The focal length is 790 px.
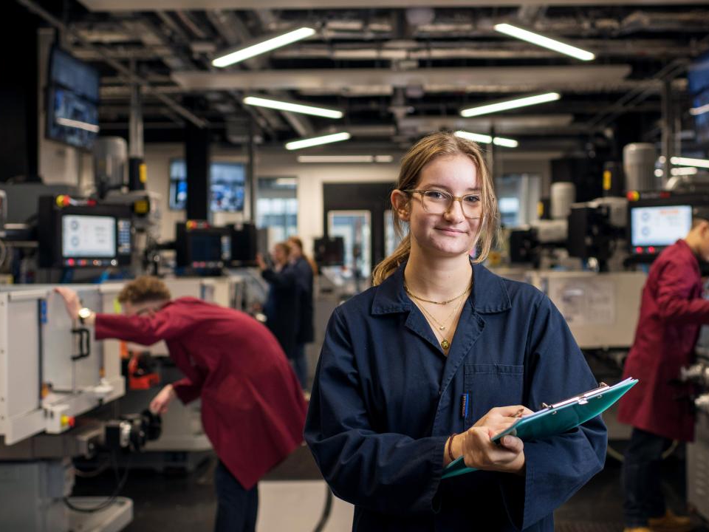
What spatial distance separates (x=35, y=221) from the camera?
16.8 feet

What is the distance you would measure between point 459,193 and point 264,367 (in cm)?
202

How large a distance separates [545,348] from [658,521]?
3.00m

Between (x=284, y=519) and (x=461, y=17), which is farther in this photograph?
(x=461, y=17)

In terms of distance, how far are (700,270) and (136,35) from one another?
5738mm

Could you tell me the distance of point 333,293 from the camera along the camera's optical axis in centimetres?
1039

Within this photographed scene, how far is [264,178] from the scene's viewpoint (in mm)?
15326

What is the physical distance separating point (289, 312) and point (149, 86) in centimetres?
350

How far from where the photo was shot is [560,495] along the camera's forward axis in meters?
1.36

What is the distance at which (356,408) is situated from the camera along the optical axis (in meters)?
1.45

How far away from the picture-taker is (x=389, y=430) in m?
1.47

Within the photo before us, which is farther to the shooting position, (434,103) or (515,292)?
(434,103)

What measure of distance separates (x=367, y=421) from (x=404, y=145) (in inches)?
520

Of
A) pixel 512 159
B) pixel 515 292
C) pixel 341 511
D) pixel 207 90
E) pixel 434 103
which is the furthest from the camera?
pixel 512 159

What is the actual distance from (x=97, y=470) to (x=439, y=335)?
443cm

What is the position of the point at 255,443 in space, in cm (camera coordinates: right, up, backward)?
(-40, -72, -324)

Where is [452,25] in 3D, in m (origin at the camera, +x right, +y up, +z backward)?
(0.94, 2.30, -7.55)

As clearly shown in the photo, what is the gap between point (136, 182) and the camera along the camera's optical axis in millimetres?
6475

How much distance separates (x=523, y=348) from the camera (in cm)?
147

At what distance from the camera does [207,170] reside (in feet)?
41.7

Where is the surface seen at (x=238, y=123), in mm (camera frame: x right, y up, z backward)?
(-1700, 2098, -11804)

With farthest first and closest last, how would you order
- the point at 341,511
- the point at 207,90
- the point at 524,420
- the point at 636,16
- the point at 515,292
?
the point at 207,90 > the point at 636,16 > the point at 341,511 > the point at 515,292 > the point at 524,420
